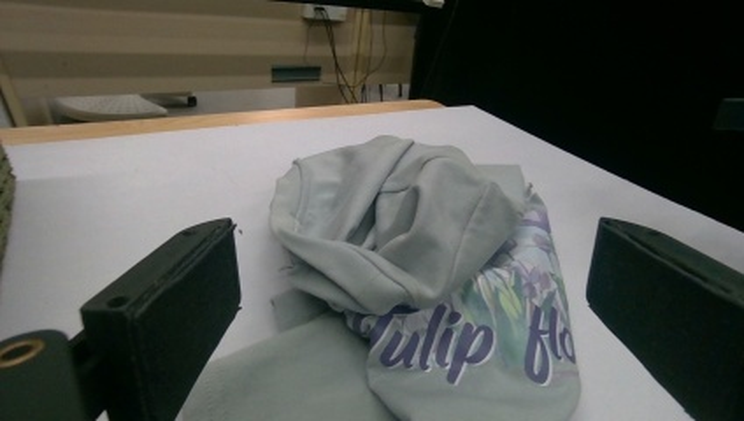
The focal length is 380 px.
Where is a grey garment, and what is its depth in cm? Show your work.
Location: (393, 218)
Opposite edges: (271, 225), (515, 225)
Apparent span = 515 - 271 = 244 px
True span: about 14.2 cm
Depth = focal length * true span / apparent span = 380 * 14.2 / 244 = 22.1 cm
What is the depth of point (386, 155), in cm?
27.4
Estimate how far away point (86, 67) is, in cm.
114.5
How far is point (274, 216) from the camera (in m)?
0.238
